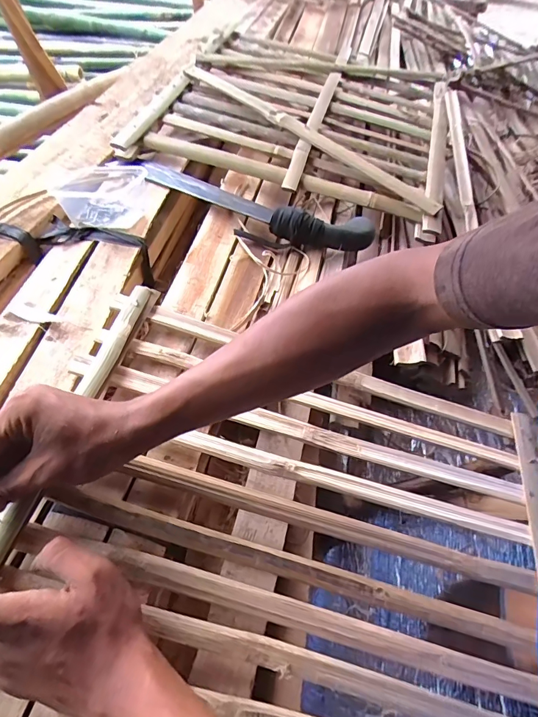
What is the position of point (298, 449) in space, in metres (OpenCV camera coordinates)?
(0.031, 0.097, 0.426)

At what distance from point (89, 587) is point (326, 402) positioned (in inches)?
10.47

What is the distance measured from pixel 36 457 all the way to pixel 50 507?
9.1 centimetres

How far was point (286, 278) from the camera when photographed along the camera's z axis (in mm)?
519

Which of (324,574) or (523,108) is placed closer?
(324,574)

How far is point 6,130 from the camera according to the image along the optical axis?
0.658 meters

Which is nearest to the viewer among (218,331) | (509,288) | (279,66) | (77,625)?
(509,288)

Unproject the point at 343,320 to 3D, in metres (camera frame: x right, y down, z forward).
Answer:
(0.052, -0.027, 0.281)

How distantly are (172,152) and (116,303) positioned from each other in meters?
0.298

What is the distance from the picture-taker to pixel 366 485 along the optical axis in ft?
1.283

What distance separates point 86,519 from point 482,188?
84.8 cm

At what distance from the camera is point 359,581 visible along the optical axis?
34.7 cm

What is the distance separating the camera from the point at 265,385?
0.979 ft

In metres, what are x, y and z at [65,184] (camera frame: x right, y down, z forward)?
(-0.270, -0.231, 0.534)

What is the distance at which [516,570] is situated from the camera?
37.1cm

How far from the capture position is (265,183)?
605 millimetres

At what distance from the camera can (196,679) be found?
12.28 inches

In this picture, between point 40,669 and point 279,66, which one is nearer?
point 40,669

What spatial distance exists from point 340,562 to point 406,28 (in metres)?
1.267

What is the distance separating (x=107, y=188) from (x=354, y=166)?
0.372 meters

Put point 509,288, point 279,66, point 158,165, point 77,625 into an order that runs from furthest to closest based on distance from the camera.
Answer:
point 279,66 > point 158,165 > point 77,625 > point 509,288

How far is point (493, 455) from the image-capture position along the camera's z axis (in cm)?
43.6
